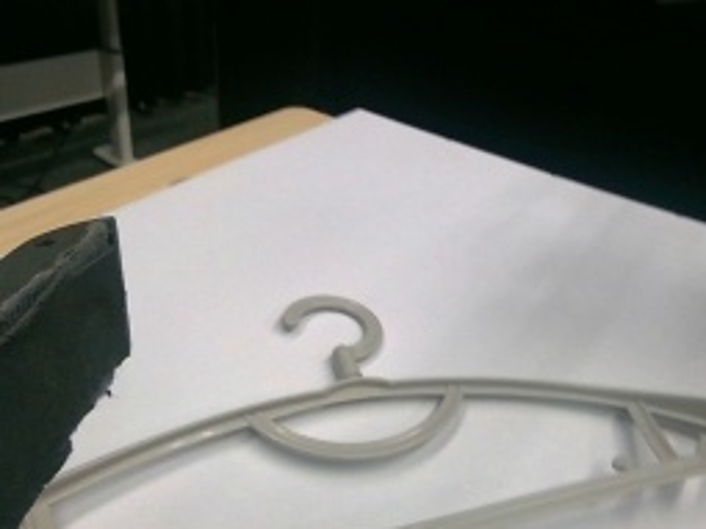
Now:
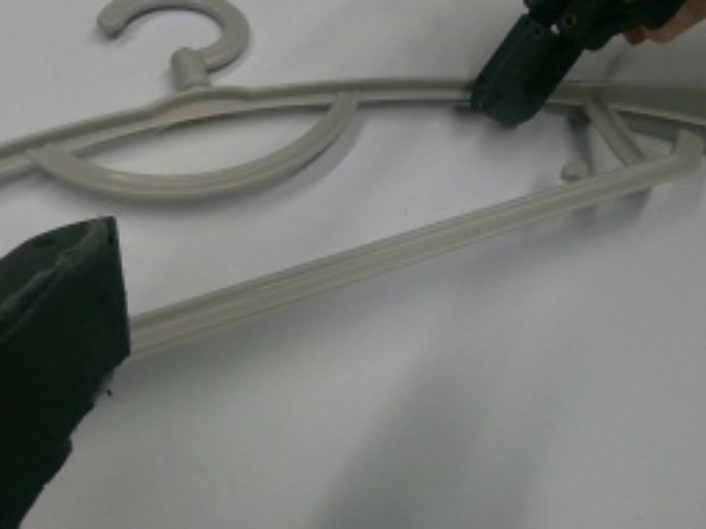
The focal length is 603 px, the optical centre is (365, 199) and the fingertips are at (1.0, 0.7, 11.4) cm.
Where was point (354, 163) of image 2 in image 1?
[461, 442]
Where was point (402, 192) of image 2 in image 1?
[496, 469]
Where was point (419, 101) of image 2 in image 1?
[506, 396]
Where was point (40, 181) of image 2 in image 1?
[248, 437]
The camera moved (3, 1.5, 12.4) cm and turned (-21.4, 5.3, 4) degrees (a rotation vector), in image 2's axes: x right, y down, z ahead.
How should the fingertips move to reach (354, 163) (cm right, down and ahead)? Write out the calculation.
Same point in image 1: (461, 442)
Lens distortion: small
Corrected for the turn = (461, 442) rotated by (21.4, -5.3, -4) degrees = (407, 199)
Shift in x = 407 - 354 = 53 px
Pixels from centre = 407 - 365 = 42 px
Depth = (focal length × move right - pixels from centre × move ahead) / shift = (603 × 3 - 42 × 12.4) / 53 = (1809 - 520.8) / 53 = 1288.2 / 53 = 24.3 cm
Right of the camera = (x - centre x) × depth / focal length = (354 - 365) × 24.3 / 603 = -0.4 cm
Down from the camera = (y - centre y) × depth / focal length = (163 - 199) × 24.3 / 603 = -1.5 cm
Offset = (right, down, depth) - fingertips = (-0.4, -1.5, 24.3) - (1.0, 0.7, 11.4) = (-1.4, -2.2, 12.9) cm
If I closed now, would that point be between the fingertips? no
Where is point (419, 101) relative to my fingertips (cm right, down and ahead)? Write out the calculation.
Same point in image 1: (506, 396)
Lens distortion: small
Corrected for the turn = (506, 396) rotated by (21.4, -5.3, -4) degrees = (448, 155)
Shift in y = 155 - 101 = 54 px
Pixels from centre = 155 - 199 = -44 px
Depth = (focal length × move down - pixels from centre × move ahead) / shift = (603 × 1.5 - (-44) × 12.4) / 54 = (904.5 - (-545.6)) / 54 = 1450.1 / 54 = 26.9 cm
Right of the camera = (x - centre x) × depth / focal length = (419 - 365) × 26.9 / 603 = 2.4 cm
Down from the camera = (y - centre y) × depth / focal length = (101 - 199) × 26.9 / 603 = -4.4 cm
Offset = (right, down, depth) - fingertips = (2.4, -4.4, 26.9) - (1.0, 0.7, 11.4) = (1.4, -5.1, 15.5) cm
If I closed now, would that point be between the fingertips? no
